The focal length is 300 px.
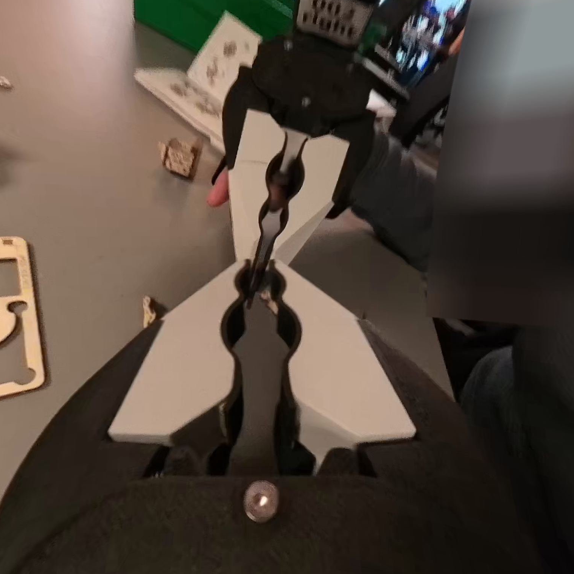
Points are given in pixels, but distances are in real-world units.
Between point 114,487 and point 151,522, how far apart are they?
0.041 ft

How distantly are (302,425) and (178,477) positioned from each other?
29mm

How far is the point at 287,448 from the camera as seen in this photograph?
6.74 inches

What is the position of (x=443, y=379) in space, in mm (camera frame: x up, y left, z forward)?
(-83, -137, 279)

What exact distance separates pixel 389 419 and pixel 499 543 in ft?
0.080

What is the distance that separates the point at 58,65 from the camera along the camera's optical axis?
28.3 cm

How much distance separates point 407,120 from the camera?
44.96 inches

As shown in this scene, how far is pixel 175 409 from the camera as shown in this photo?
0.217 ft

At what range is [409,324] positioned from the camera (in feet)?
0.998

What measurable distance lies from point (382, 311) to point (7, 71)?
15.31 inches

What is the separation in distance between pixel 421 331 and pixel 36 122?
37.6 centimetres

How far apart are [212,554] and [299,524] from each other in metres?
0.014

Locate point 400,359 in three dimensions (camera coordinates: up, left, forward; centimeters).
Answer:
(-2.0, -3.0, 8.5)

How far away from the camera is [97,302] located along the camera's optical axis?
167mm

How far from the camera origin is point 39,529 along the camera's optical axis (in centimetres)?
4.6

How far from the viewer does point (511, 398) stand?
0.306 metres

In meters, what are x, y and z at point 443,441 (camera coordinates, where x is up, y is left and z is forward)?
(-0.032, -0.032, 0.065)

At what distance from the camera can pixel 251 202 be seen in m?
0.164
